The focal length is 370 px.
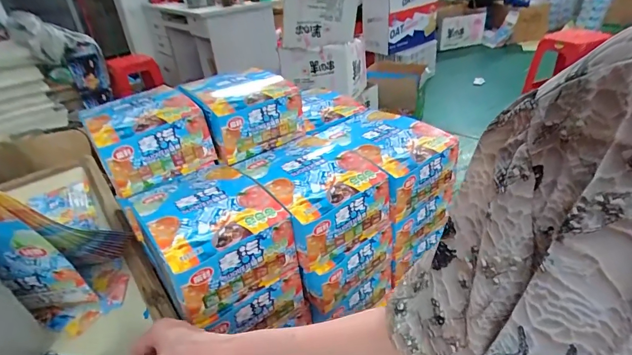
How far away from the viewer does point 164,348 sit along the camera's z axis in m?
0.358

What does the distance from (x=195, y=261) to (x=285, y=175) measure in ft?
0.589

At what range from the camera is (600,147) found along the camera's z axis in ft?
0.583

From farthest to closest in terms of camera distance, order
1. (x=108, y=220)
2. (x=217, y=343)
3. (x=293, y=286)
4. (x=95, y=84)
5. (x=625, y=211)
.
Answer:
1. (x=95, y=84)
2. (x=108, y=220)
3. (x=293, y=286)
4. (x=217, y=343)
5. (x=625, y=211)

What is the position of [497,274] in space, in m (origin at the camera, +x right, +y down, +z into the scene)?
(0.112, 0.060, 0.231)

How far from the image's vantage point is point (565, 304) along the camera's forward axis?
7.22 inches

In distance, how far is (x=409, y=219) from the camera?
0.602 meters

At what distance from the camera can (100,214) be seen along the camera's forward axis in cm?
74.2

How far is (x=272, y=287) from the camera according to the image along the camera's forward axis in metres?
0.503

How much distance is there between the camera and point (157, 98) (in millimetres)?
620

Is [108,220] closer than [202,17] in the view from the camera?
Yes

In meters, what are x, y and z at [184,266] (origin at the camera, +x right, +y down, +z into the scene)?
(-0.146, 0.098, 0.413)

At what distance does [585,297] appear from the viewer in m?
0.177

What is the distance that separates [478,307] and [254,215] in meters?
0.298

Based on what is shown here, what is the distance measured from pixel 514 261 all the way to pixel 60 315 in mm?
603

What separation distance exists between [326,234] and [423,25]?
254.6cm

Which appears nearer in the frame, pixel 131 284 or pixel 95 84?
pixel 131 284

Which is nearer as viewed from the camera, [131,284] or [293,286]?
[293,286]

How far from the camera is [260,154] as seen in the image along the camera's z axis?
2.045ft

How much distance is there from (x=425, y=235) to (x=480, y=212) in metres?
0.416

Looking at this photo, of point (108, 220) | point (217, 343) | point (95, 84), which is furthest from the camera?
point (95, 84)

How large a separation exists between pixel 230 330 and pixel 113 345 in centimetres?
17.0

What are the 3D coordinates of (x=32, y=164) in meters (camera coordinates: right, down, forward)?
(-0.702, -0.031, 0.929)
